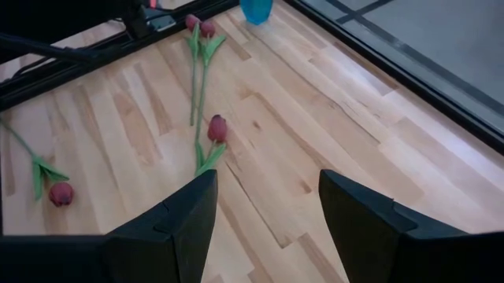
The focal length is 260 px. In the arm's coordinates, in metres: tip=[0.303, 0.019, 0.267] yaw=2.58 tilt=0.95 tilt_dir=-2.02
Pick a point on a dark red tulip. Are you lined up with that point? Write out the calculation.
Dark red tulip: pixel (217, 128)
Spot straight below the gripper: (290, 267)
Error right in the picture ≈ -0.105 m
Error up in the picture ≈ 0.213 m
Picture right, in the arm's axes = (cos(yaw), sin(yaw)) = (cos(2.58), sin(2.58)) = (-0.846, 0.533)
Picture up, in the arm's axes = (-sin(yaw), cos(yaw)) = (-0.533, -0.846)
Move = error right × picture right + error up × picture up = -0.105 × (-0.846, 0.533) + 0.213 × (-0.533, -0.846) = (-0.025, -0.236) m
Target = tip + move = (0.303, 0.019) + (-0.025, -0.236) = (0.278, -0.217) m
Length of the move = √((-0.025)² + (-0.236)²) = 0.237 m
Lined up (within 0.02 m)? 0.237 ≥ 0.02, so no
